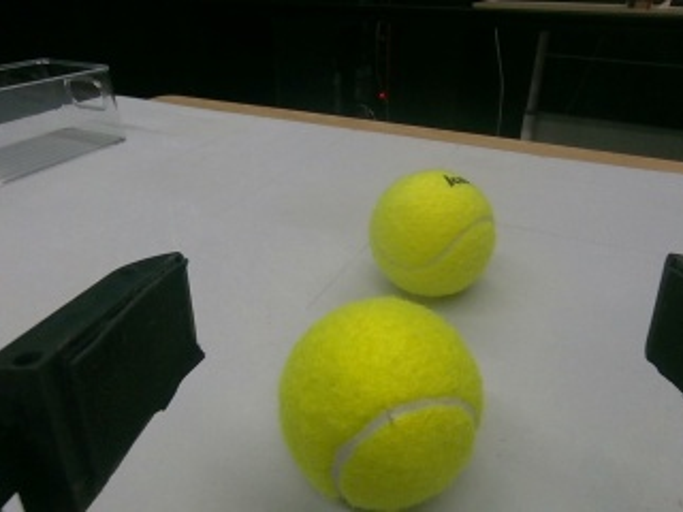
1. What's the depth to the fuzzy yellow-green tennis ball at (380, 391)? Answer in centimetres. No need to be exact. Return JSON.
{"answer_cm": 12}
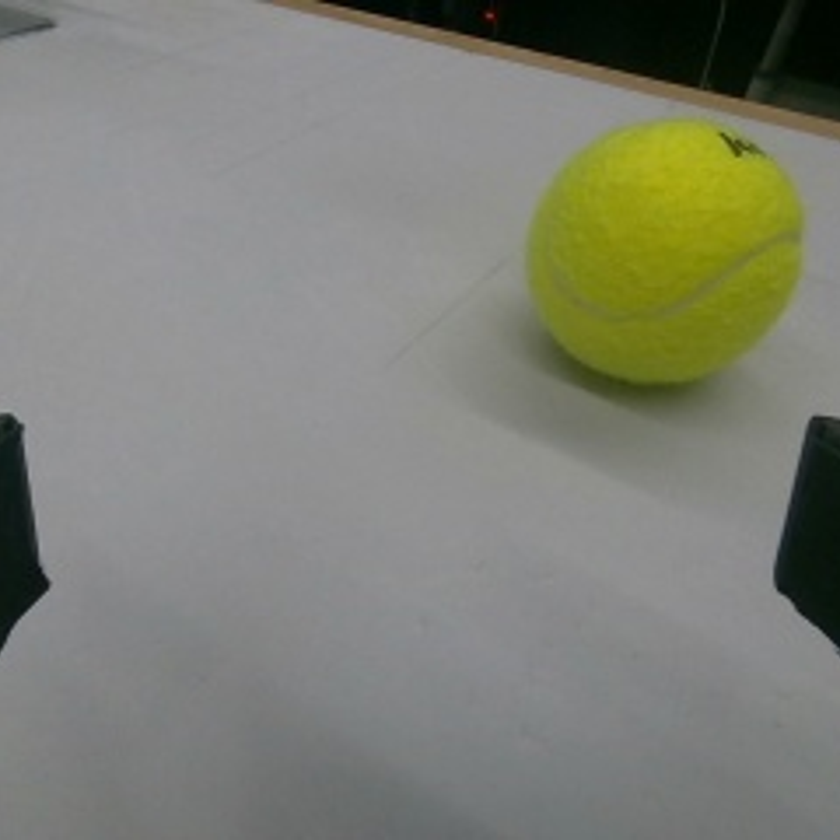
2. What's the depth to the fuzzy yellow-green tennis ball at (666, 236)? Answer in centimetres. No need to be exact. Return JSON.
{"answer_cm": 17}
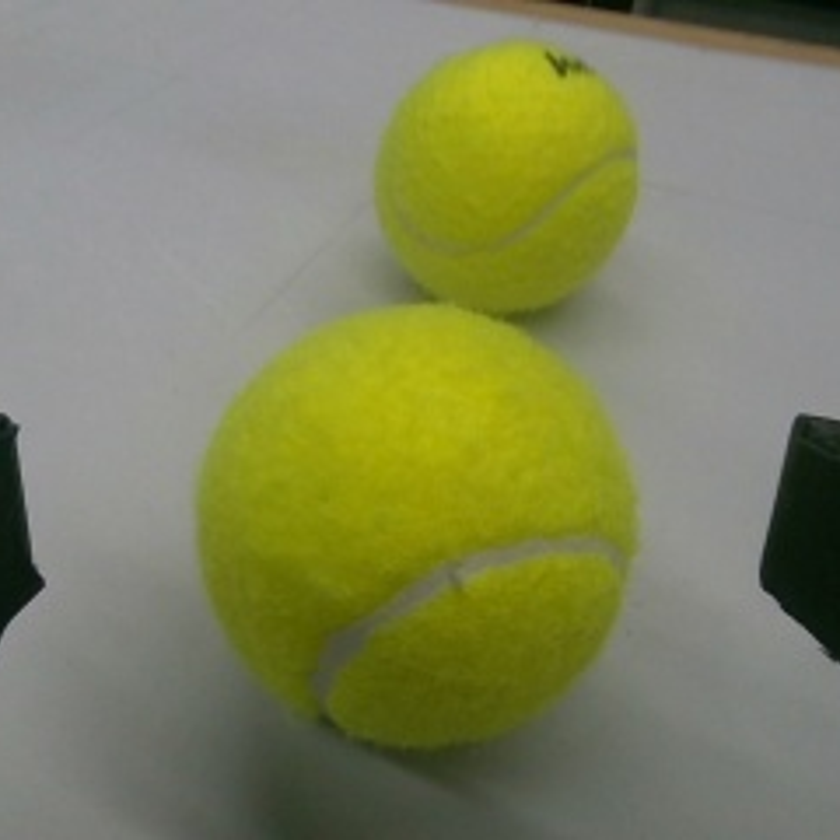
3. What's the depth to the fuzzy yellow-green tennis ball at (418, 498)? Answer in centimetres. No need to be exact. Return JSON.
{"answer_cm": 9}
